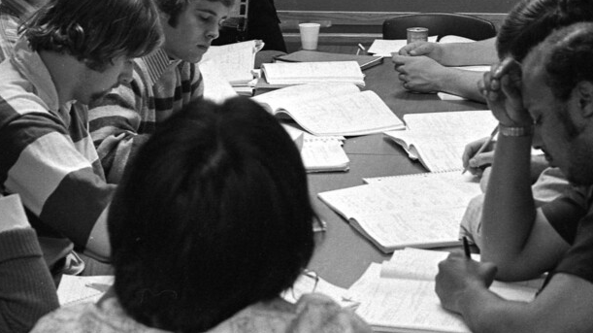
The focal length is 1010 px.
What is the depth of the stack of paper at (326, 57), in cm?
347.1
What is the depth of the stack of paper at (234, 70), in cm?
315.8
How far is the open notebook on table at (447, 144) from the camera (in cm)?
236.5
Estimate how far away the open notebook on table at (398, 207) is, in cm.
181.6
